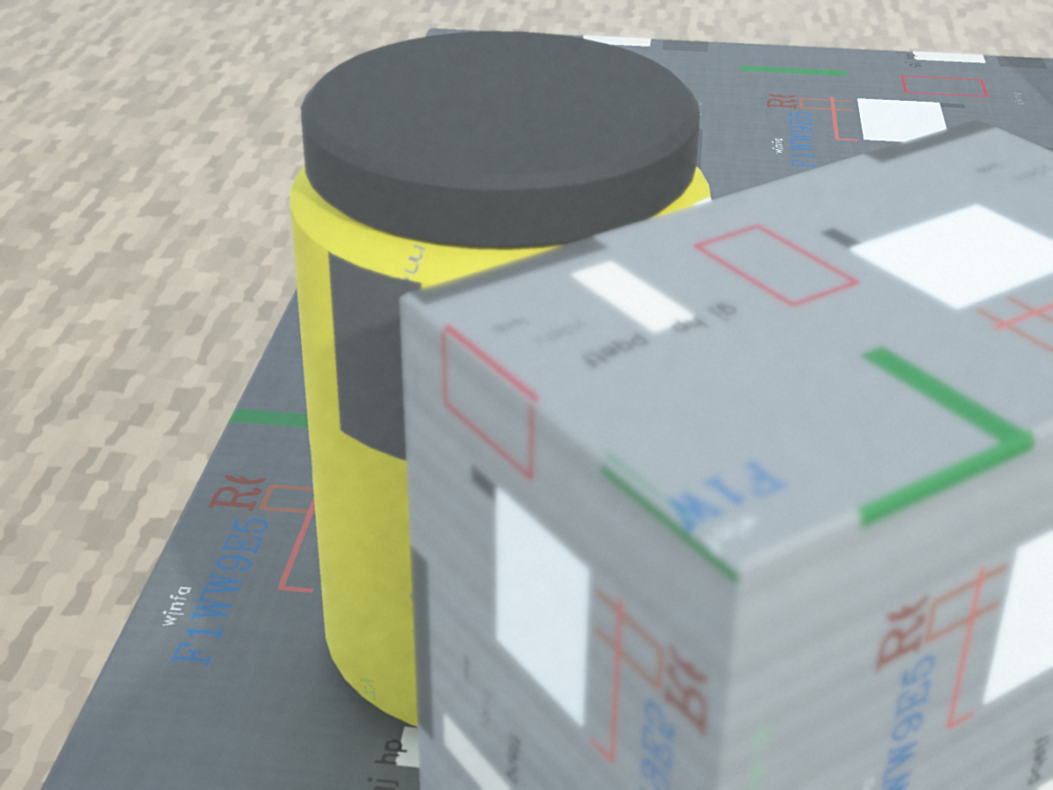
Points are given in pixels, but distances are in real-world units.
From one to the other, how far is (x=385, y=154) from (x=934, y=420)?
148 mm

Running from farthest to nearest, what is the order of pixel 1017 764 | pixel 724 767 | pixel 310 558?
pixel 310 558 → pixel 1017 764 → pixel 724 767

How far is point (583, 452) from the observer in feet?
0.505

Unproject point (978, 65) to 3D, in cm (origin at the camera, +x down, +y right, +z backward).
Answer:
(-15.1, 20.7, -70.9)

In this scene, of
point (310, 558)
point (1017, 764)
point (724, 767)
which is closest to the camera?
point (724, 767)

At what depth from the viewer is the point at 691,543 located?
14.2cm

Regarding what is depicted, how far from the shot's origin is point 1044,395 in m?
0.161

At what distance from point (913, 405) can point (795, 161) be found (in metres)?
0.473

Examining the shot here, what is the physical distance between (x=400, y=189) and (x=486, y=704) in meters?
0.114

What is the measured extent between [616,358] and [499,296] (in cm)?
1.9

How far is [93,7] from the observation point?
363.0 cm

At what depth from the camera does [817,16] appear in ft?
11.871

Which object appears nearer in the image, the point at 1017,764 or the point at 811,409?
the point at 811,409

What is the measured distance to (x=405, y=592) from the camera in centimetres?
32.3

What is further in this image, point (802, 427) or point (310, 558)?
point (310, 558)

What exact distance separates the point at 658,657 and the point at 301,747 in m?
0.210

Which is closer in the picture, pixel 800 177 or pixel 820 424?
pixel 820 424

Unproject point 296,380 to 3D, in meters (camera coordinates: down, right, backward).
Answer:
(-0.004, -0.071, -0.476)

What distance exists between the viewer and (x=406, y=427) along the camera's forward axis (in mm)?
189

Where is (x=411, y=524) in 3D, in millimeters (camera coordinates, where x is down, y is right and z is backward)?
(16, -15, -196)

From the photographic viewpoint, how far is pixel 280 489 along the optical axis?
0.428 meters

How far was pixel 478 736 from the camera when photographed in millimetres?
199

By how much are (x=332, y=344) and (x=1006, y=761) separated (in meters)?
0.161
